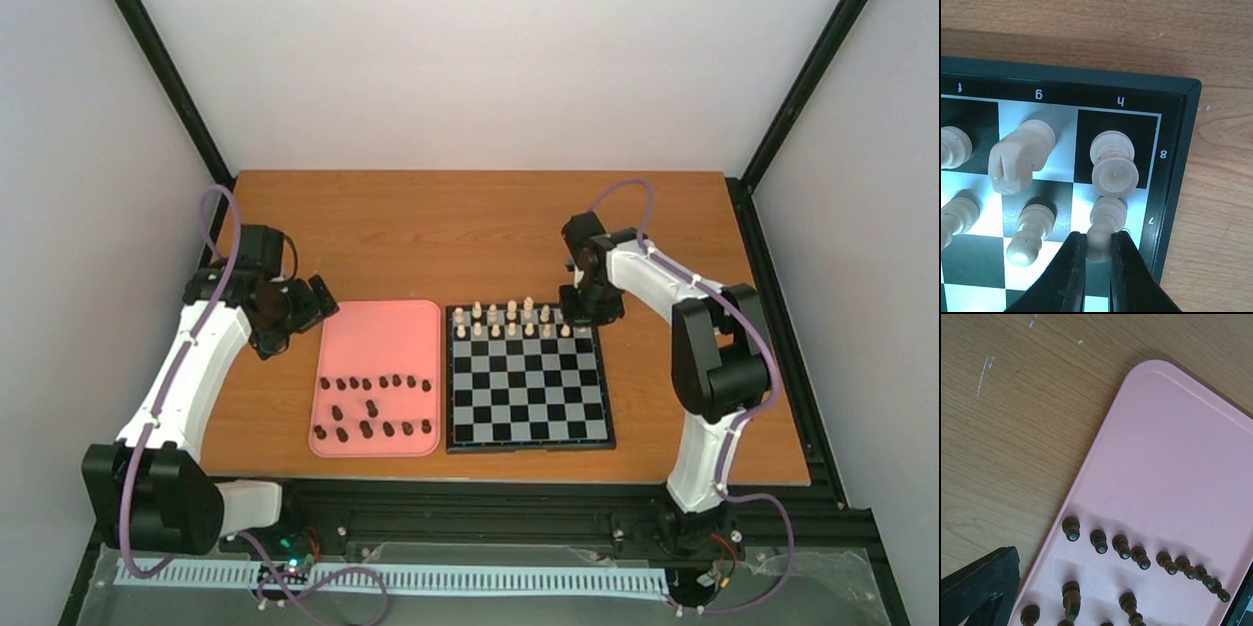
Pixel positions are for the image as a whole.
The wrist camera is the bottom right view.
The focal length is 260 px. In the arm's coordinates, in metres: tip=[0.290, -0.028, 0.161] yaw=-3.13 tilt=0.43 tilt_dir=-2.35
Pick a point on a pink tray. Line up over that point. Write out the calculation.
Pink tray: pixel (1190, 463)
Going straight down, the gripper lands at: (1087, 488)
Offset right in the image ≈ 0.105 m
Offset up in the image ≈ 0.019 m
Image right, in the arm's axes = (cos(yaw), sin(yaw)) = (cos(-3.13), sin(-3.13)) = (-1.000, -0.012)
Image up, in the arm's axes = (-sin(yaw), cos(yaw)) = (0.012, -1.000)
Move = offset right × image right + offset up × image up = 0.105 × (-1.000, -0.012) + 0.019 × (0.012, -1.000) = (-0.105, -0.020) m
Target = tip + move = (0.290, -0.028) + (-0.105, -0.020) = (0.185, -0.048) m
Length of the move = √((-0.105)² + (-0.020)²) = 0.107 m
Lined up before the move (within 0.02 m)? 0.107 ≥ 0.02, so no
